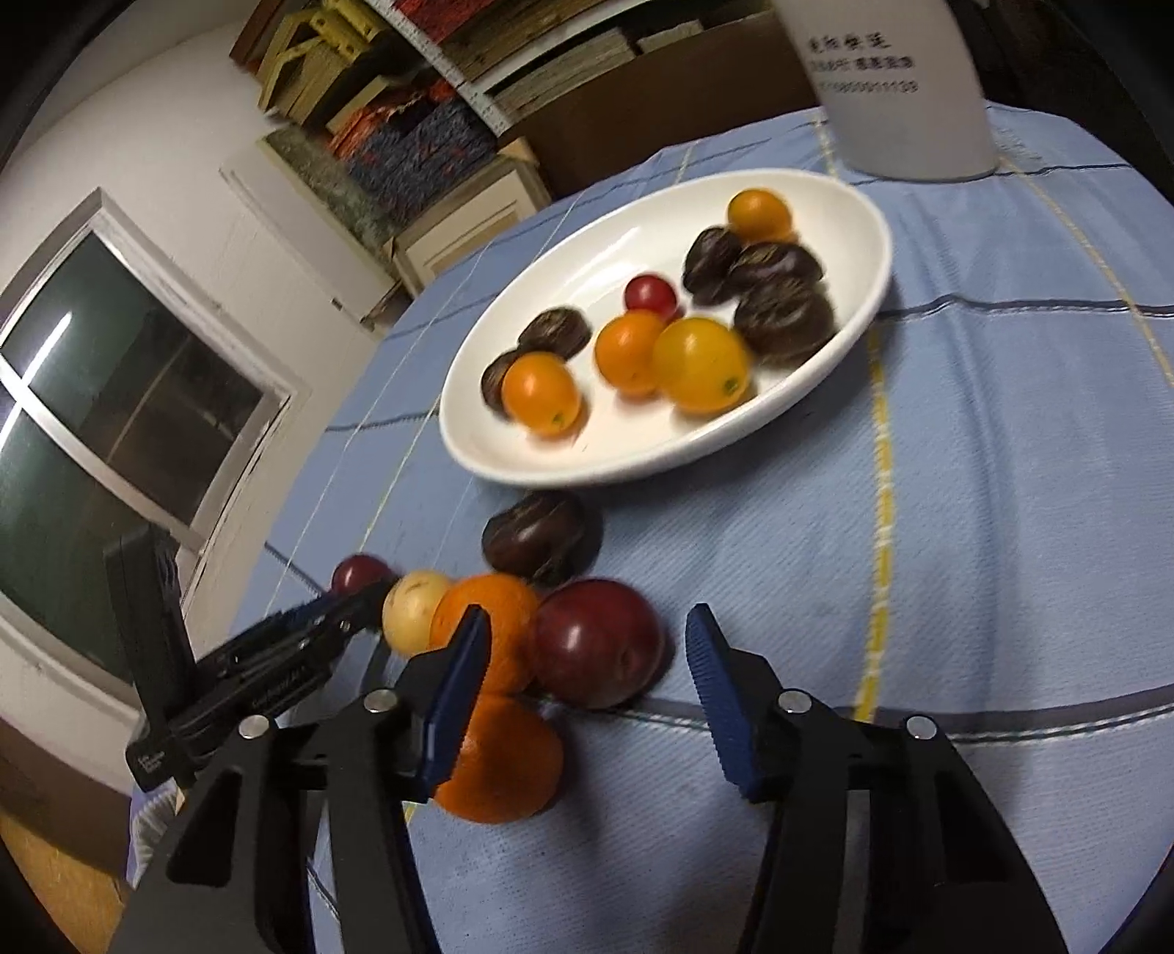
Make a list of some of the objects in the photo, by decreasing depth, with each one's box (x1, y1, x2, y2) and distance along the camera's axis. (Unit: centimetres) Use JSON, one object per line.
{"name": "white plate", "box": [440, 169, 892, 487], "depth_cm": 29.8}
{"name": "dark brown dried date", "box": [518, 307, 591, 360], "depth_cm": 24.2}
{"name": "dark brown dried date", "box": [481, 347, 534, 418], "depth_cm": 23.8}
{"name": "red cherry tomato", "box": [624, 273, 680, 322], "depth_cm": 20.5}
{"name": "orange fruit", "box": [502, 352, 583, 437], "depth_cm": 19.6}
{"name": "dark brown dried date", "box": [682, 227, 742, 307], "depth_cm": 19.2}
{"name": "orange fruit", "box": [727, 189, 793, 244], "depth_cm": 19.1}
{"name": "orange fruit", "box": [594, 310, 666, 398], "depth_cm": 17.4}
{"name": "dark brown dried date", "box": [726, 241, 823, 296], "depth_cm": 17.3}
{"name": "dark brown dried date", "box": [481, 490, 602, 587], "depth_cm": 15.8}
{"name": "orange fruit", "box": [652, 317, 751, 415], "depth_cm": 14.7}
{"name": "orange fruit", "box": [429, 573, 539, 693], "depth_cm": 14.4}
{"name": "dark brown dried date", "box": [733, 278, 836, 364], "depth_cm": 14.4}
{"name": "small dark red fruit", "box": [531, 578, 665, 709], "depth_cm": 11.7}
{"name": "orange fruit", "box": [434, 695, 564, 823], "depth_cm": 11.4}

